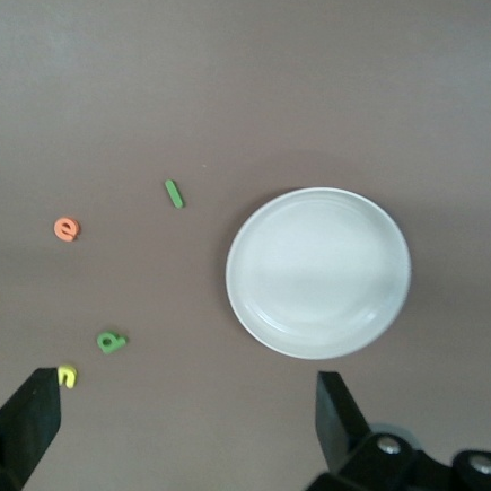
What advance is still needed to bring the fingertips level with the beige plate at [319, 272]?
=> Estimated 33.1 centimeters.
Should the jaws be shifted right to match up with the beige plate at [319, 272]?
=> yes
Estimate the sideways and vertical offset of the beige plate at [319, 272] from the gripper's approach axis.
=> Move the gripper 12.7 centimeters to the right and 3.7 centimeters down.
